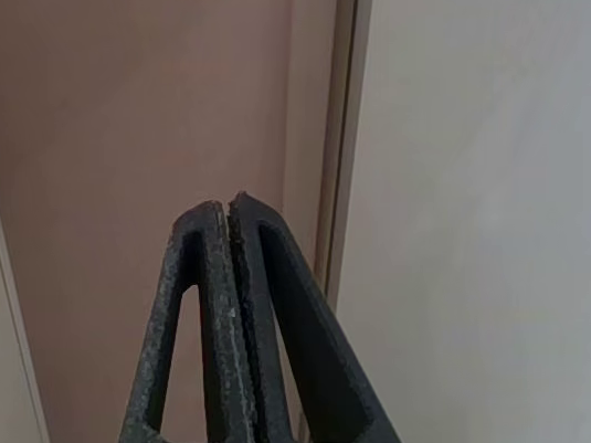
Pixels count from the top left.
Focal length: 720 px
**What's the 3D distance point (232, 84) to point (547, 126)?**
0.26 m

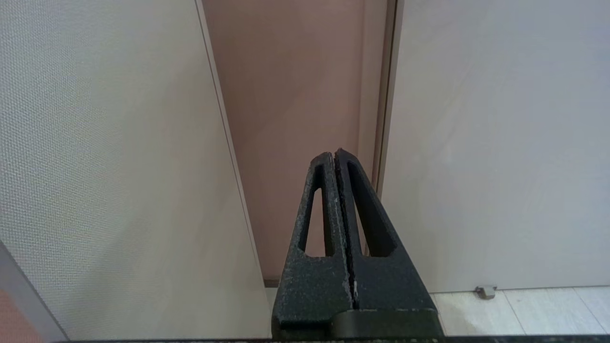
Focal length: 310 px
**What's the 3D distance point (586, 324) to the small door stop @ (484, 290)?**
0.23 m

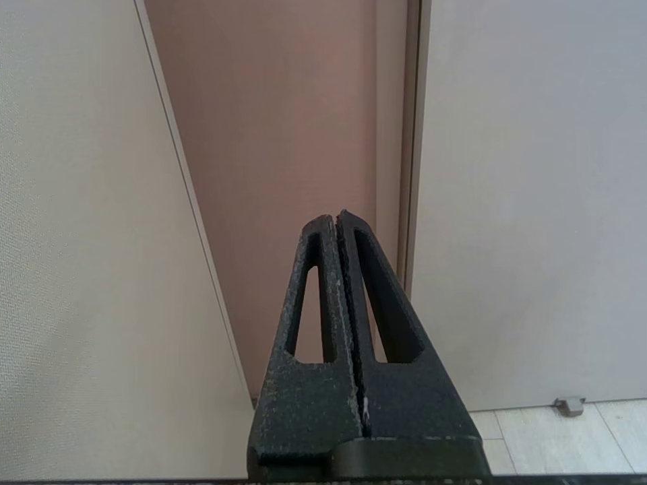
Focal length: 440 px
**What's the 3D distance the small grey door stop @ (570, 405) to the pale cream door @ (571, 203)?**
0.45 m

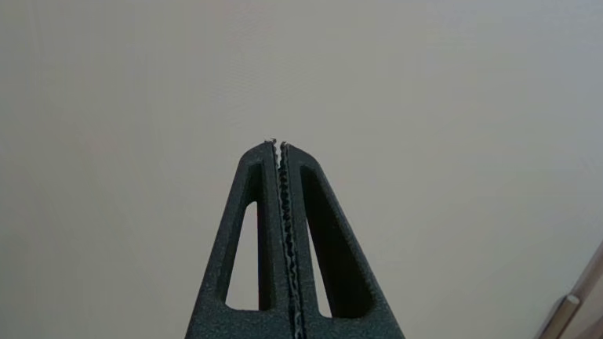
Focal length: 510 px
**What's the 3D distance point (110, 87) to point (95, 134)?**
0.06 m

